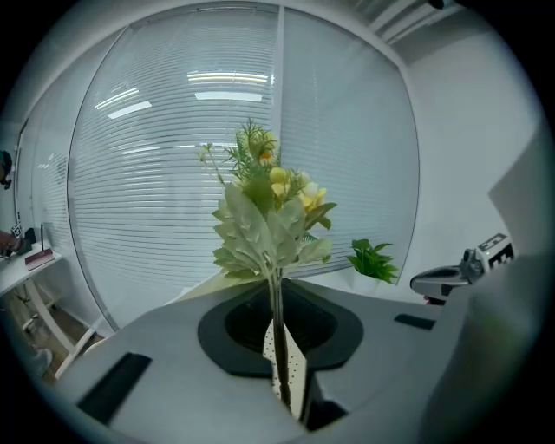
What's the z-distance of the spot at (265, 239) from the camera? Say it as you would aloud. ten centimetres
The spot at (174, 123) and the spot at (355, 151): distance? Say it as you would aloud. seventy-one centimetres
Please give distance of the spot at (286, 133) from the spot at (389, 200). Say it as you would aloud. sixty-five centimetres
From the camera, how far is the spot at (207, 265)? Say it as you would aloud. forty-two centimetres
how far away is the spot at (174, 123) from the camera in this shot
Say it as you would aloud. thirty centimetres
The spot at (389, 200) — depth? Say it as you would aloud. fifty-nine centimetres
